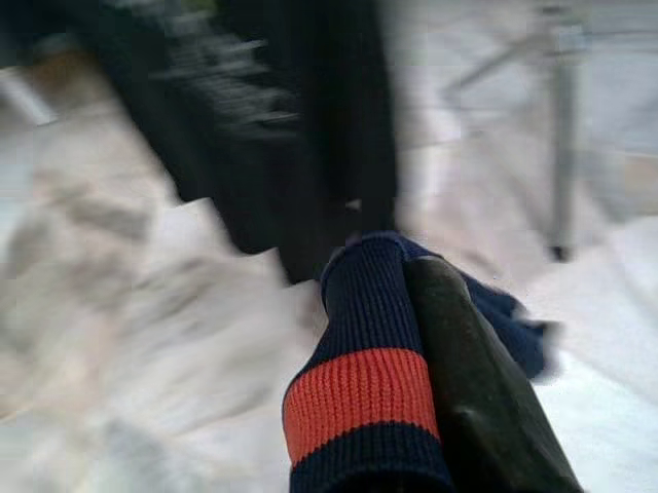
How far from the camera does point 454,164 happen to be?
858 mm

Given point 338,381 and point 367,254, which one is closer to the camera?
point 338,381

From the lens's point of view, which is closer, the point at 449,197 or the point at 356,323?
the point at 356,323

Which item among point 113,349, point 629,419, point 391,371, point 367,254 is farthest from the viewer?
point 113,349

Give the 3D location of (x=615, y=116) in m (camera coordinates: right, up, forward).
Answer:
(0.610, 0.272, 0.887)

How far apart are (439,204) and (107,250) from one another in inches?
26.77

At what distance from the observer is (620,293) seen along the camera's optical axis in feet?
2.418

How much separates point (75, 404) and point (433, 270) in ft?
2.861

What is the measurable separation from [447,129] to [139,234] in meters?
0.687

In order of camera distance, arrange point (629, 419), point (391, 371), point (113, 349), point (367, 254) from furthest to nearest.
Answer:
point (113, 349) > point (629, 419) > point (367, 254) > point (391, 371)

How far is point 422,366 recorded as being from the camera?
6.1cm

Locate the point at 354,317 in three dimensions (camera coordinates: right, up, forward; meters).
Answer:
(0.004, -0.012, 0.065)

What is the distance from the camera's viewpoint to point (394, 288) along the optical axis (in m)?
0.072

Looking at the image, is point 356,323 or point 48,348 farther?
point 48,348

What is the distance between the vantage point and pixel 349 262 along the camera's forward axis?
8.2cm

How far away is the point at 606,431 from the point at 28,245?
1121 millimetres

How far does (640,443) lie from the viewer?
62.8cm

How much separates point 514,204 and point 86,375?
2.860 ft

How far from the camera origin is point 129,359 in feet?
2.530

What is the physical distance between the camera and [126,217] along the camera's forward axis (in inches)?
34.65

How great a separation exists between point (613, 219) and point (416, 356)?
35.82 inches

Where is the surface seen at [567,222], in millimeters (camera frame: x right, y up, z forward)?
(409, 37, 717)

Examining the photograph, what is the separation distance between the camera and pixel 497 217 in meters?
0.805
